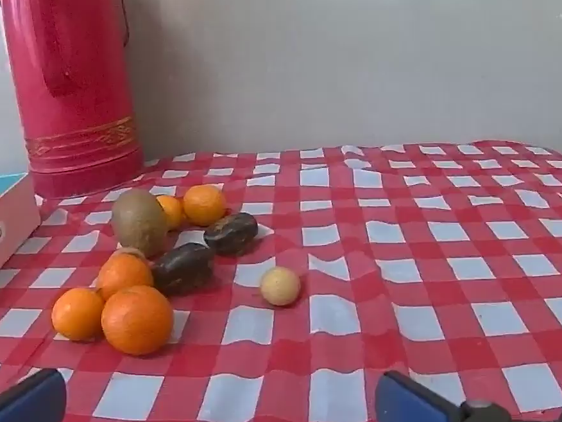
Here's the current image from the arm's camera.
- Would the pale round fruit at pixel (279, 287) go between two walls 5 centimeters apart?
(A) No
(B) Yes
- (B) Yes
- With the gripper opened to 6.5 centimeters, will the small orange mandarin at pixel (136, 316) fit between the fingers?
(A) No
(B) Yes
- (B) Yes
